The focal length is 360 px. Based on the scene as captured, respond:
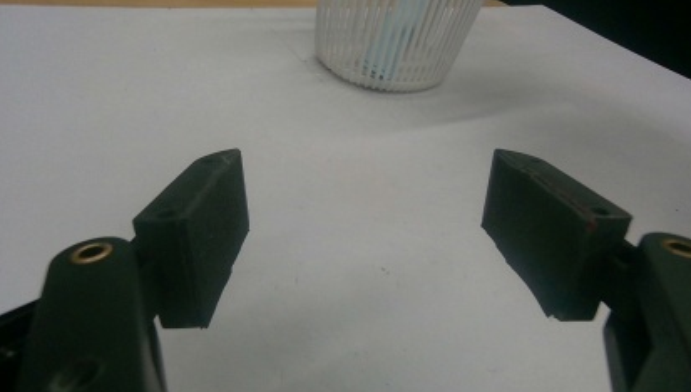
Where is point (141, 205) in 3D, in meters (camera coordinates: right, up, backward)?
(-0.097, -0.004, -0.171)

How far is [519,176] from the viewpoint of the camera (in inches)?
3.65

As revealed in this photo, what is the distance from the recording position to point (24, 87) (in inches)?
8.42

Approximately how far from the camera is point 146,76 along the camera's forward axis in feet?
0.813

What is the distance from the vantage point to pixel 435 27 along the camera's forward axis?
0.266 metres

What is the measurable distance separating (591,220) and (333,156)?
0.548 ft

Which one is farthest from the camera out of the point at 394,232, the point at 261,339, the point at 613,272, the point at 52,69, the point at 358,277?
the point at 52,69

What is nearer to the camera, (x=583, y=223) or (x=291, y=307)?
(x=583, y=223)

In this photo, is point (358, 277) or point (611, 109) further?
point (611, 109)

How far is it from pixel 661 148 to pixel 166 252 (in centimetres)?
42.3

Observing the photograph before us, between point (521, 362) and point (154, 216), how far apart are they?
0.156 meters

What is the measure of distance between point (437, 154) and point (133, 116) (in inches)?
7.65

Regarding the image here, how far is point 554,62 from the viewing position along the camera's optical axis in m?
0.441

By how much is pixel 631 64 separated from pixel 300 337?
0.604 m

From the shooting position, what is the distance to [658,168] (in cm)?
30.3

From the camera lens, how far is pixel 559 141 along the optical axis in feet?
0.984

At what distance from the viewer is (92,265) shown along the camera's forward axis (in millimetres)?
66

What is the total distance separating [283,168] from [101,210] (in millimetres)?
91

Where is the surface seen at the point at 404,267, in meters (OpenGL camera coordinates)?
(0.029, -0.035, -0.177)

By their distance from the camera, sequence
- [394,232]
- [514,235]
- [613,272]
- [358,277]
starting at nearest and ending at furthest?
[613,272] → [514,235] → [358,277] → [394,232]

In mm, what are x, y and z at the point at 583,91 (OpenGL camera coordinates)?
(261, 115, -394)

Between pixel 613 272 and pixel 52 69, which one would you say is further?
pixel 52 69

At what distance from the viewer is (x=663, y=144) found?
33.9cm
